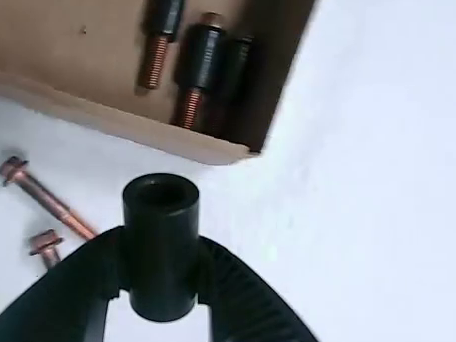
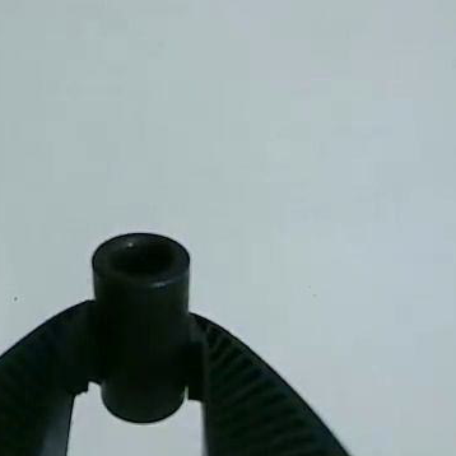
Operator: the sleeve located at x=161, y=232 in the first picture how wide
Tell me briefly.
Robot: Close to 23 mm.
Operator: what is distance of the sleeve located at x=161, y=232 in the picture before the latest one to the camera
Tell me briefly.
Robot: Around 116 mm.
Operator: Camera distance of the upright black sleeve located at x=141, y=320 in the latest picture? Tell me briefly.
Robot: I'd say 119 mm.
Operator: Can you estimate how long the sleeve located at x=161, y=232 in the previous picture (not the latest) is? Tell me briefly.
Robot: I'd say 44 mm.
